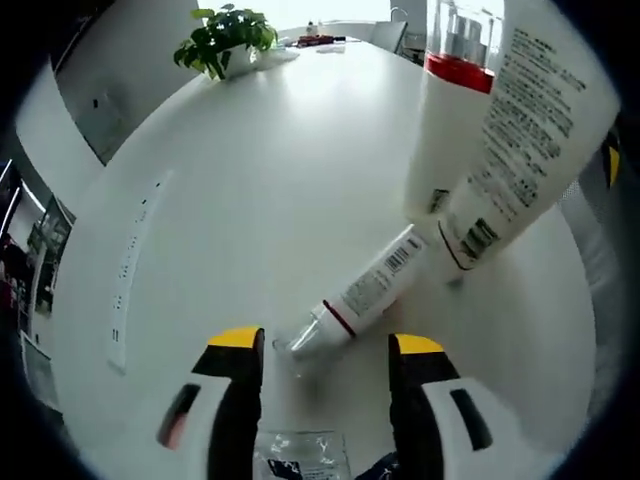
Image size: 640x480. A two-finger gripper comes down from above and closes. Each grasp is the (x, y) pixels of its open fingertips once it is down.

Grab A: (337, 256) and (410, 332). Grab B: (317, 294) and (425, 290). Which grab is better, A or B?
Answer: A

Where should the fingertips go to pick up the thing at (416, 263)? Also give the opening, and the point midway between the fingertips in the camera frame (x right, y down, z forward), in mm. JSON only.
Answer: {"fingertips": [[336, 277], [384, 334]], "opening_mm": 51, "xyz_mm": [23, 42, 130]}

